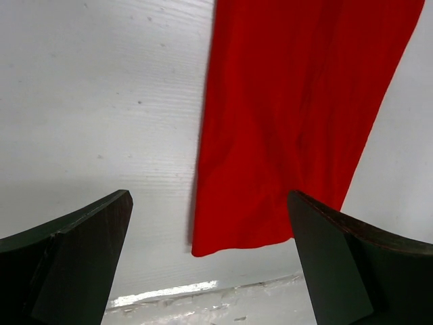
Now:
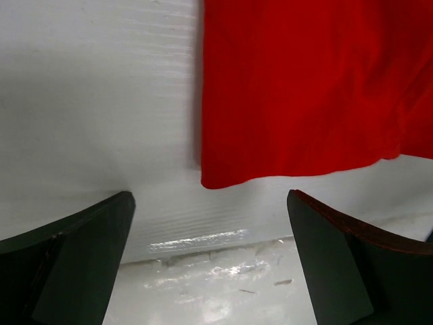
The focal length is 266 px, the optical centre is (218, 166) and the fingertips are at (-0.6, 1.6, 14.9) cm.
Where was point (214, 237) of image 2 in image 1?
[195, 286]
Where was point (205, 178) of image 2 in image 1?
[194, 248]
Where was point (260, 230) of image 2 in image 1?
[225, 281]
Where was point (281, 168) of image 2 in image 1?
[235, 244]
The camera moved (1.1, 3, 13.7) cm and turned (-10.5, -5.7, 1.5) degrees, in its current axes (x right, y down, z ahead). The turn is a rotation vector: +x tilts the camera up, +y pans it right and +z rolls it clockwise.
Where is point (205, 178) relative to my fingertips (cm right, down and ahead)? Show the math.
Match in image 1: (194, 248)
Lens distortion: small, but the point shifts too little to triangulate reliably
Depth by eye ≈ 15.0 cm
Right of the camera = (x - centre x) × depth / focal length = (205 - 218) × 15.0 / 266 = -0.7 cm
Down from the camera = (y - centre y) × depth / focal length = (178 - 166) × 15.0 / 266 = 0.7 cm
Offset = (right, down, depth) - fingertips = (-0.7, 0.7, 15.0) - (-0.6, 1.6, 14.9) = (-0.1, -0.9, 0.1) cm
Would closing now pinch that exact spot? maybe
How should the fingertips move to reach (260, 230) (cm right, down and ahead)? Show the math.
Match in image 1: (225, 281)
Lens distortion: small
Corrected for the turn = (225, 281) rotated by (10.5, 5.7, -1.5) degrees = (253, 227)
Parallax in x = 253 - 260 = -7 px, too small to triangulate
Depth by eye ≈ 20.1 cm
Right of the camera = (x - centre x) × depth / focal length = (260 - 218) × 20.1 / 266 = 3.2 cm
Down from the camera = (y - centre y) × depth / focal length = (230 - 166) × 20.1 / 266 = 4.8 cm
Offset = (right, down, depth) - fingertips = (3.2, 4.8, 20.1) - (-0.6, 1.6, 14.9) = (3.8, 3.2, 5.2) cm
Would closing now pinch that exact spot? no
